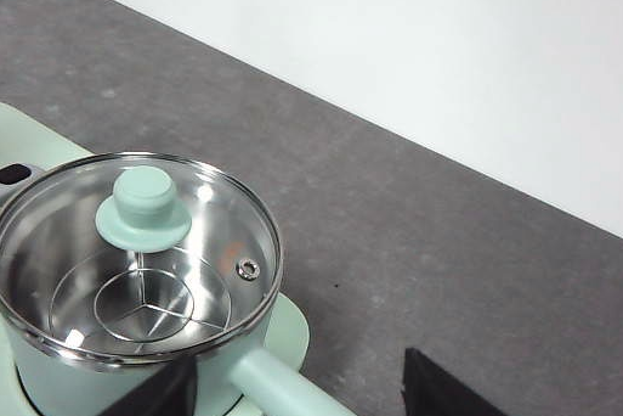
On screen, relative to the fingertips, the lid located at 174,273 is higher.
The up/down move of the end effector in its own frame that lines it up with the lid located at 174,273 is 6.9 cm down.
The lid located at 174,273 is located 22.6 cm from the end effector's fingertips.
